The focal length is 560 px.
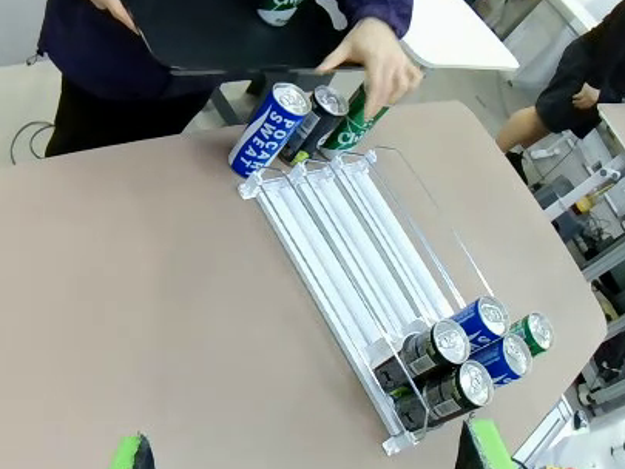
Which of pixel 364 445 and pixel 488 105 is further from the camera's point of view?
pixel 488 105

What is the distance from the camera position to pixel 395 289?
29.79 inches

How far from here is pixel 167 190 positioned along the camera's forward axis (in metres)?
0.649

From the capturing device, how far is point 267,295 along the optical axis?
647mm

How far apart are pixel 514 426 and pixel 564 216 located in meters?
2.017

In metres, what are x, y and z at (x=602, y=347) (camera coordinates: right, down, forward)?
(1.494, 0.545, 2.560)

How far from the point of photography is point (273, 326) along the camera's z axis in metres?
0.629

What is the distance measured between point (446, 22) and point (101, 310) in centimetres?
130.1

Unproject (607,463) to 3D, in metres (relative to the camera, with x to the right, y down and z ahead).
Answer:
(0.558, 0.409, 0.879)

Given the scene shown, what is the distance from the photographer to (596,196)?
2366mm

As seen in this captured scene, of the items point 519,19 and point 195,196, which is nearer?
point 195,196

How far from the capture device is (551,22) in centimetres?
340.3

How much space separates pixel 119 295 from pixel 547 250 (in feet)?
2.789

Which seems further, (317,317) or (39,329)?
(317,317)

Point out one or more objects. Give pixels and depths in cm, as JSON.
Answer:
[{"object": "rack", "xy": [357, 238], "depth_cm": 76.8}]

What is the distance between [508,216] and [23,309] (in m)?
0.869

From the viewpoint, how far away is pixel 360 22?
0.702 m

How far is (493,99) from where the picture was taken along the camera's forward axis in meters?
3.665
